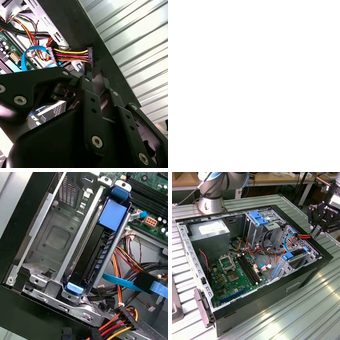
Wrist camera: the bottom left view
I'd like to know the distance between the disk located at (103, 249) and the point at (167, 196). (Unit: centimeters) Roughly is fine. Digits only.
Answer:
21
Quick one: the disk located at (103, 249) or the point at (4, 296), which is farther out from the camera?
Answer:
disk located at (103, 249)
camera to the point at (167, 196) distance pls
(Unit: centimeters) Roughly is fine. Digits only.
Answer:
35
